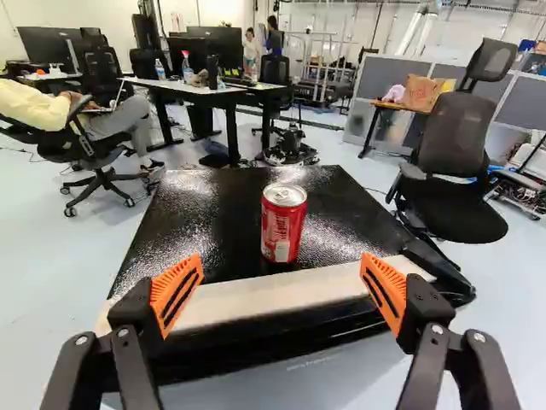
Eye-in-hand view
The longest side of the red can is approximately 10.9 cm.
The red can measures 5.5 cm across.
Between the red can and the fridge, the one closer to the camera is the red can.
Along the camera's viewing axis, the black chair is 119.1 cm out.
